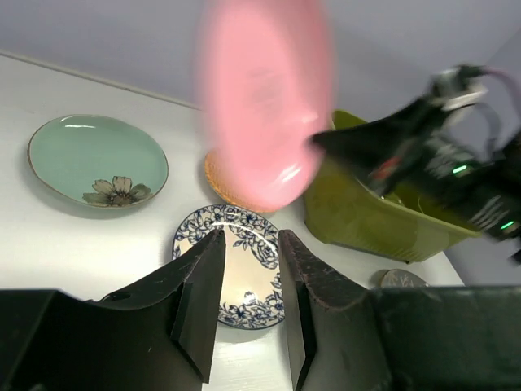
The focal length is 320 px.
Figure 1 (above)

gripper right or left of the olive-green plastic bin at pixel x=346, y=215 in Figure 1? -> Left.
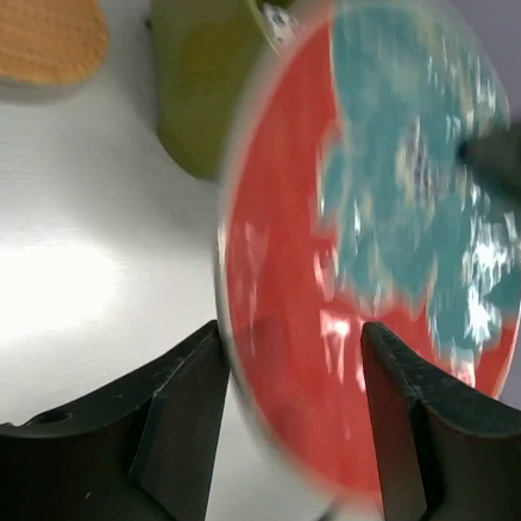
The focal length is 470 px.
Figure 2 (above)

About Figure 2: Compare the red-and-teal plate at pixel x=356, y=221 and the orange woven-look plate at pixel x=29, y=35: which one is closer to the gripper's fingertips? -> The red-and-teal plate.
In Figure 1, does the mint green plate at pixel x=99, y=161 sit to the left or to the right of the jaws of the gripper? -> Left.
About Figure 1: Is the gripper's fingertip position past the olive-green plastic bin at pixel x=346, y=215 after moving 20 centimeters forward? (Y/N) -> N.
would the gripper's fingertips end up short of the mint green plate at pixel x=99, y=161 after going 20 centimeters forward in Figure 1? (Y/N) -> Y.
